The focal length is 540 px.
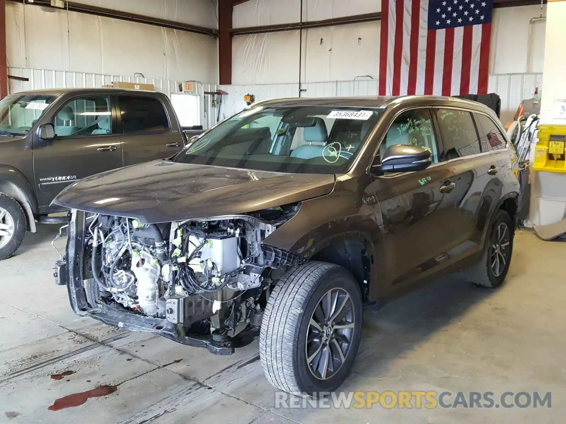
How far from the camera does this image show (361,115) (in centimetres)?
334

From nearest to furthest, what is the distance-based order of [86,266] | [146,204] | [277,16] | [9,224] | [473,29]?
[146,204] < [86,266] < [9,224] < [473,29] < [277,16]

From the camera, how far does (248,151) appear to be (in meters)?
3.51

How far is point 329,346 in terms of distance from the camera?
287 cm

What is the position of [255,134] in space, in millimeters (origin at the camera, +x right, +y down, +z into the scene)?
(-186, -532, 3695)

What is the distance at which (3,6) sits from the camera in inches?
414

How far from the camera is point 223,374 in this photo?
10.4ft

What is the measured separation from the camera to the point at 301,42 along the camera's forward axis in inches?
557

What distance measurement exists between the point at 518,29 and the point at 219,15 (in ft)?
26.9

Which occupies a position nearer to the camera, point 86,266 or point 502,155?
point 86,266

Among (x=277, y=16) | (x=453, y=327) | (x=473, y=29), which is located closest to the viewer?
(x=453, y=327)

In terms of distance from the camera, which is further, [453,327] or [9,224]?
[9,224]

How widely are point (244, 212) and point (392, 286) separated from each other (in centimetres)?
123

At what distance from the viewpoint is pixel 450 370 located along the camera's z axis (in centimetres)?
326

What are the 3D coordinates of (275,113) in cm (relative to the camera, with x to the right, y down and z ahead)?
(-5, -69, 378)

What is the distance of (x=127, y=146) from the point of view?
659 cm

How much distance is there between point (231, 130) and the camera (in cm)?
385

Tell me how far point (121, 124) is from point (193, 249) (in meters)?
4.51

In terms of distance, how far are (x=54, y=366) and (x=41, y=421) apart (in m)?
0.62

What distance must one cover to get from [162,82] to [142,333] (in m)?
11.2

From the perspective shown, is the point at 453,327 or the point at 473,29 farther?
the point at 473,29

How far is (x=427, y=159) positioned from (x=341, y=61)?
1111cm

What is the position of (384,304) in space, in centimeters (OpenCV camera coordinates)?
(62, 56, 327)
